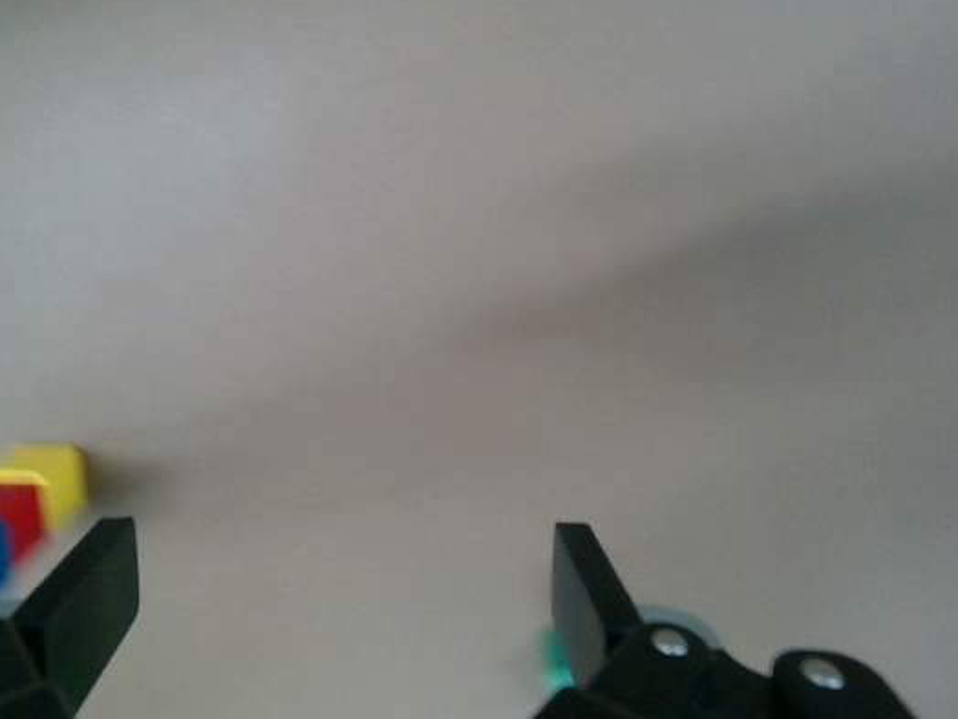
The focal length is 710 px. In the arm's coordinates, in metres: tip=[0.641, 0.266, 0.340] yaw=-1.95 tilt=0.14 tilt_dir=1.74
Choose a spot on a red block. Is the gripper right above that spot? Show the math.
Red block: pixel (11, 504)
Spot straight below the gripper: (437, 276)
Offset right in the image ≈ -0.293 m
Offset up in the image ≈ -0.152 m
Image right, in the arm's axes = (cos(yaw), sin(yaw)) = (cos(-1.95), sin(-1.95)) = (-0.370, -0.929)
Image up, in the arm's axes = (-sin(yaw), cos(yaw)) = (0.929, -0.370)
Move = offset right × image right + offset up × image up = -0.293 × (-0.370, -0.929) + (-0.152) × (0.929, -0.370) = (-0.033, 0.328) m
Goal = tip + move = (0.641, 0.266) + (-0.033, 0.328) = (0.608, 0.594) m
Length of the move = √((-0.033)² + 0.328²) = 0.330 m
Lined up (within 0.02 m)? 0.330 ≥ 0.02, so no
